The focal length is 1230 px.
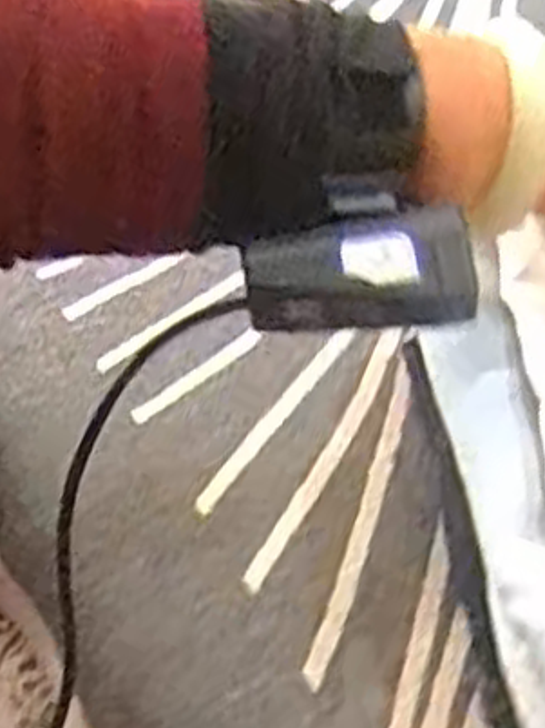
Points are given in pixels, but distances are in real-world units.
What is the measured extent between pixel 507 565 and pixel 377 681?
92 millimetres

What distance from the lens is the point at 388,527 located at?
489mm

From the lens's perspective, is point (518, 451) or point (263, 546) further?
point (263, 546)

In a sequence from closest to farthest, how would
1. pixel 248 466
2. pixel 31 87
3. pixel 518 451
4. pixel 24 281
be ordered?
pixel 31 87, pixel 518 451, pixel 248 466, pixel 24 281

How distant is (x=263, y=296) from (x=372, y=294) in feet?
0.111

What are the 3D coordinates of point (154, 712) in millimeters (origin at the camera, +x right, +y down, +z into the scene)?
(-44, 127, 466)

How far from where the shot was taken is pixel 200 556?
487 millimetres

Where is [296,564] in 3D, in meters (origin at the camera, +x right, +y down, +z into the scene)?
(0.009, 0.076, 0.482)

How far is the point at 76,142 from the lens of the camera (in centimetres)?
36.2

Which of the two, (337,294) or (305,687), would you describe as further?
(305,687)

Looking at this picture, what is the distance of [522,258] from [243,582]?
0.161 meters

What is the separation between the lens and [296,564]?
482 mm

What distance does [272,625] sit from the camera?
46.4 cm

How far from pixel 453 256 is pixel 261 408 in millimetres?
152

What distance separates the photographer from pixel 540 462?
1.313 ft

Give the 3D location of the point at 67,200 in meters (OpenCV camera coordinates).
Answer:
(-0.063, -0.050, 0.375)

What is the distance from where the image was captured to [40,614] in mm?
526

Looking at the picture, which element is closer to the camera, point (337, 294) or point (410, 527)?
point (337, 294)

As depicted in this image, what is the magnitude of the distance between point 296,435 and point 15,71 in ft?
0.678

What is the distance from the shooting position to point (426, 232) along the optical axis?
0.383 meters

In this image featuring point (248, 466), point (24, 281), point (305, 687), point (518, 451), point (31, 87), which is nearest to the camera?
point (31, 87)

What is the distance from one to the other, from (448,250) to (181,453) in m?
0.177

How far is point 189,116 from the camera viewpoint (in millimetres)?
365
